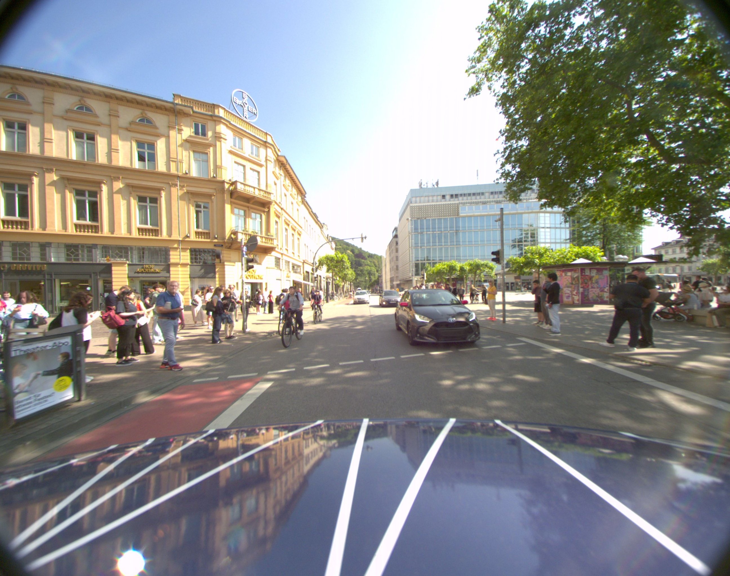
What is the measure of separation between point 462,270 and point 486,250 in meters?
37.3

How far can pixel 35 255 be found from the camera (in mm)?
17429

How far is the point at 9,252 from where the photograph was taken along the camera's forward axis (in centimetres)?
1696

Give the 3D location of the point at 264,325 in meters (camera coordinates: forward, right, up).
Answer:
(12.73, -5.09, -1.71)

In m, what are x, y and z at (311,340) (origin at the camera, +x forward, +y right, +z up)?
(8.83, -1.88, -1.70)

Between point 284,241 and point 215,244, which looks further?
point 284,241

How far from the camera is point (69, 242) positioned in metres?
17.5

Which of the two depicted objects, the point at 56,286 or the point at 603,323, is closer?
the point at 603,323

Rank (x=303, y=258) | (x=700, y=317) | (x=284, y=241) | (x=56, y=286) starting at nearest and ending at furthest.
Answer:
(x=700, y=317), (x=56, y=286), (x=284, y=241), (x=303, y=258)

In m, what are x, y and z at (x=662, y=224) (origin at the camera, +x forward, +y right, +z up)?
(11.33, 13.10, 2.91)

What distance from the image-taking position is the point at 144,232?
1930 cm

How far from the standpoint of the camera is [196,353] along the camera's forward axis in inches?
280

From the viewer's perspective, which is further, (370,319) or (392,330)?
(370,319)

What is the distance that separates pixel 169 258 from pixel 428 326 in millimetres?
21987

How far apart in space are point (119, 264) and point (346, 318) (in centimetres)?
1732

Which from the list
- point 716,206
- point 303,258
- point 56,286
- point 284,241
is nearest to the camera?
point 716,206

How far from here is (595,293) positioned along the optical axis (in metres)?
16.9

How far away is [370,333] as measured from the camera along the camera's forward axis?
31.1ft

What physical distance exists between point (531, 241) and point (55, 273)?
8554 cm

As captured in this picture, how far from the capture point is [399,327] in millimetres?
8861

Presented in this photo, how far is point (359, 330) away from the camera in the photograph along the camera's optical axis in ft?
33.7

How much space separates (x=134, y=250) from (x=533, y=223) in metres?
86.4

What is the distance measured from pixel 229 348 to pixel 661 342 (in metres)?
12.0
